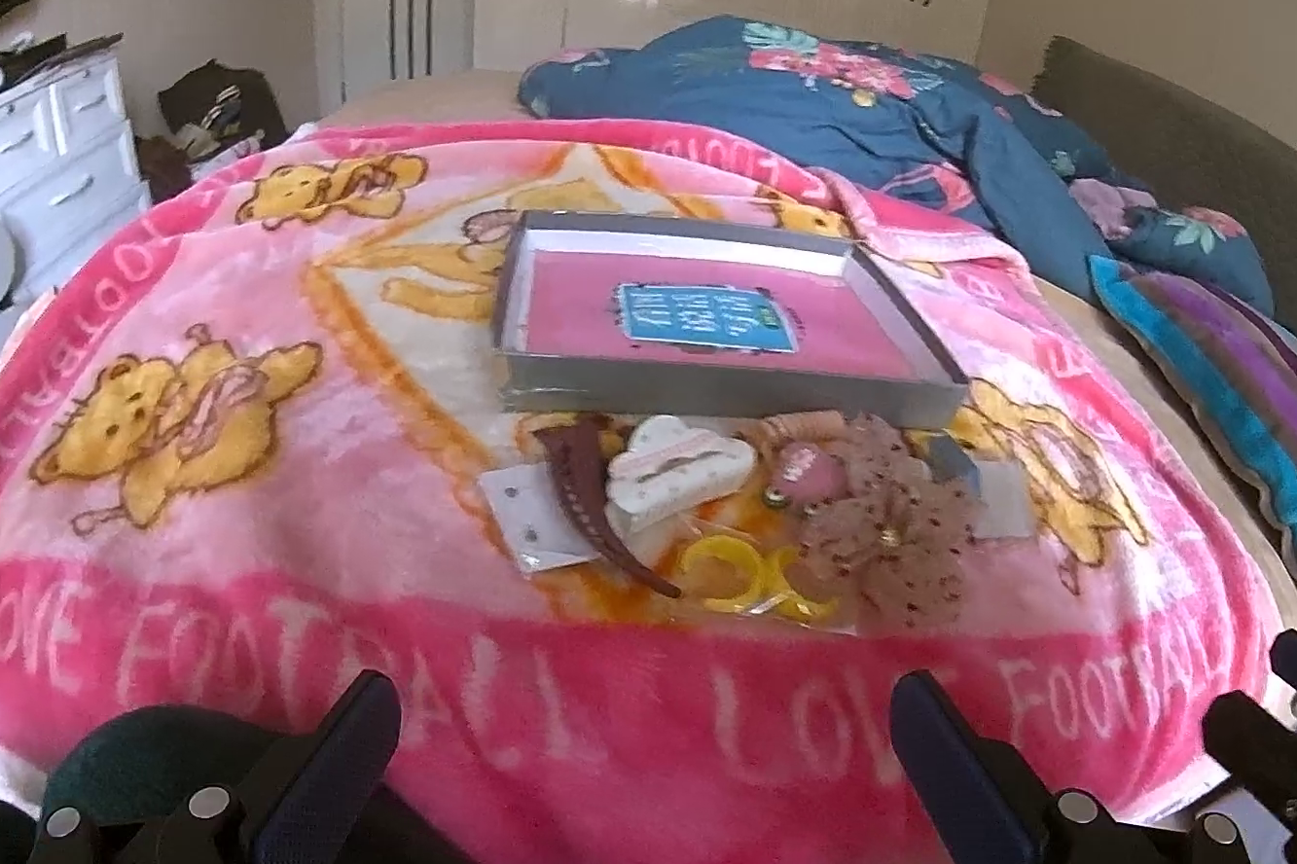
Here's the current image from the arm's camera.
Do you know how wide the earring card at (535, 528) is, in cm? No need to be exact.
3 centimetres.
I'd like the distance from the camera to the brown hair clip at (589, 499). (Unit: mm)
262 millimetres.
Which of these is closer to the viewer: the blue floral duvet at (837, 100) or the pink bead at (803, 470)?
The pink bead.
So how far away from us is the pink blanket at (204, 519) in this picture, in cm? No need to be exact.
24 centimetres.
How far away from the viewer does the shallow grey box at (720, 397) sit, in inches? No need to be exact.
13 inches.
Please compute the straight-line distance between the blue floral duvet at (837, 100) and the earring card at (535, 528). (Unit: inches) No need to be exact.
27 inches.
